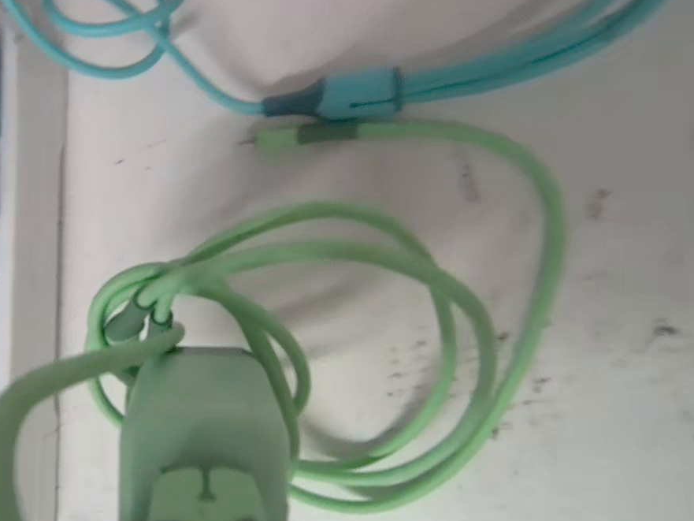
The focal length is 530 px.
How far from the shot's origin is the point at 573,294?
6.52 inches

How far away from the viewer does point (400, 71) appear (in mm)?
168

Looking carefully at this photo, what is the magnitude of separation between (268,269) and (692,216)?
11.1 cm

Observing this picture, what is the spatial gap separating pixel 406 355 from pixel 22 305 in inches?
5.15

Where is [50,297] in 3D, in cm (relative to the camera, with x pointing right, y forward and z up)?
(-11.3, 18.2, -1.4)

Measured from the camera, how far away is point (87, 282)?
186 millimetres

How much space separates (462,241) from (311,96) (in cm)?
6.1

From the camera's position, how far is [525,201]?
0.546 feet

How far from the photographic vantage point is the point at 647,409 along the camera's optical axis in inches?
6.44

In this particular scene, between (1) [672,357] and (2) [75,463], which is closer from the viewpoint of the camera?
(1) [672,357]

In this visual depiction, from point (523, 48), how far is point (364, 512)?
134 mm

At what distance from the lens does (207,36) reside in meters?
0.178

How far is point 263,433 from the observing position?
0.080m

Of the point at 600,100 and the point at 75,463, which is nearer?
the point at 600,100

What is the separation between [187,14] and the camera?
0.587 feet

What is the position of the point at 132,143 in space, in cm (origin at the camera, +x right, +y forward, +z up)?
(-7.9, 18.2, 4.0)

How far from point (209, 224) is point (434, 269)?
0.073 m

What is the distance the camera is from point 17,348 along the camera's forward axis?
6.49 inches

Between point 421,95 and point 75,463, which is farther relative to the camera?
point 75,463

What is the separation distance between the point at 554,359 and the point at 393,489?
2.27 inches

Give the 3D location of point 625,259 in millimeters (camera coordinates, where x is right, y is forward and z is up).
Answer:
(69, 164, 0)
